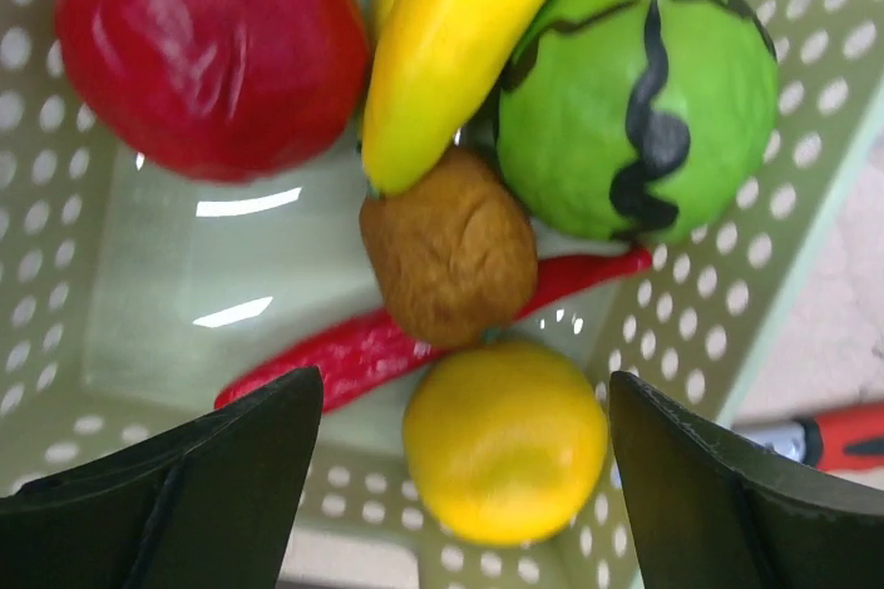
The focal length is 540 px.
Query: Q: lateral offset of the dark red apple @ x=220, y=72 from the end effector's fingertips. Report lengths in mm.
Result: Close to 53 millimeters to the left.
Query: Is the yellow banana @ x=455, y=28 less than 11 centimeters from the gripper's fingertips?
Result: Yes
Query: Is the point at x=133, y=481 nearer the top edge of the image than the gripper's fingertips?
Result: No.
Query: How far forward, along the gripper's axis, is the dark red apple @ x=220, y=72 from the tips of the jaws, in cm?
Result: 3.4 centimeters more.
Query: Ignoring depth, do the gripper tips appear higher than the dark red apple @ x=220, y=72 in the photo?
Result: No.
